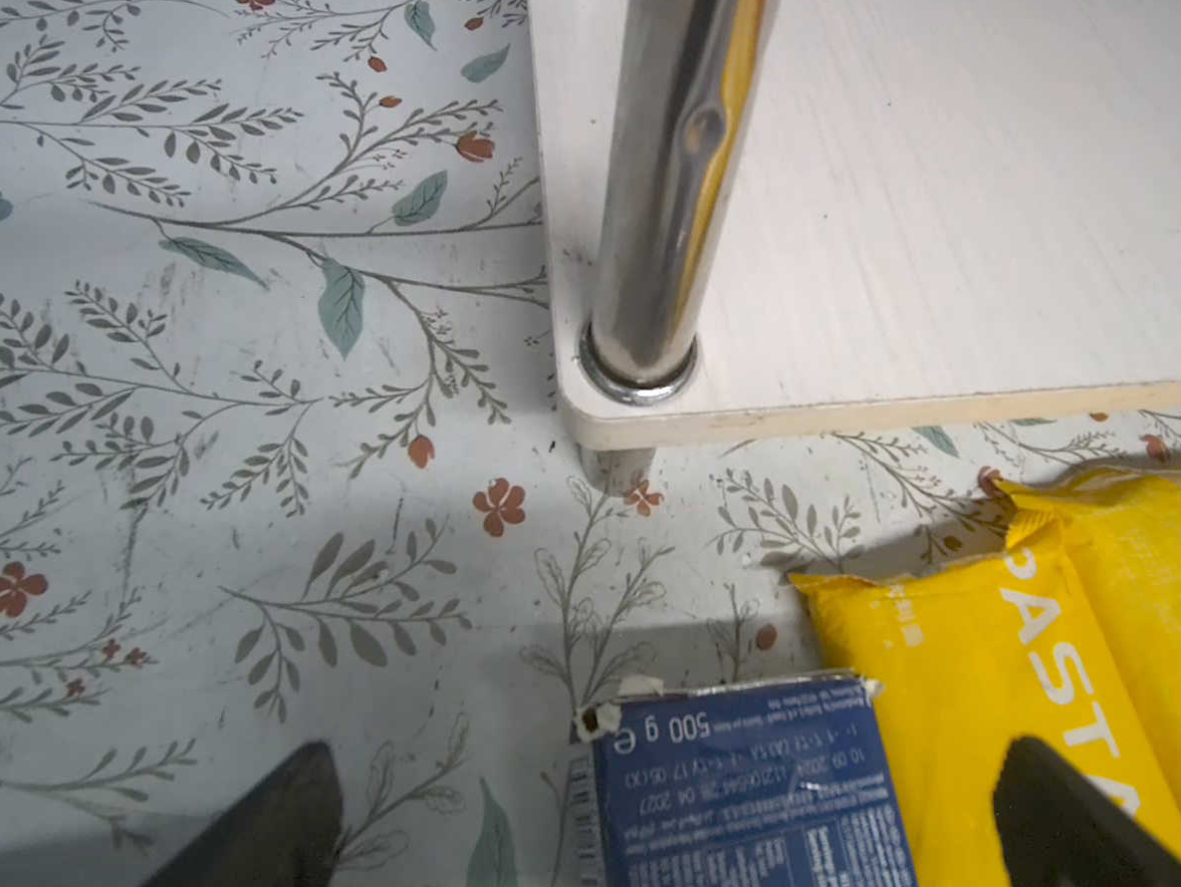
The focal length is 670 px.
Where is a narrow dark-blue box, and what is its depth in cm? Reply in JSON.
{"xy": [750, 885], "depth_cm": 14.5}
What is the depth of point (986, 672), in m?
0.181
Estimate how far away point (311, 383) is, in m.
0.220
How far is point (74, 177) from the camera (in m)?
0.241
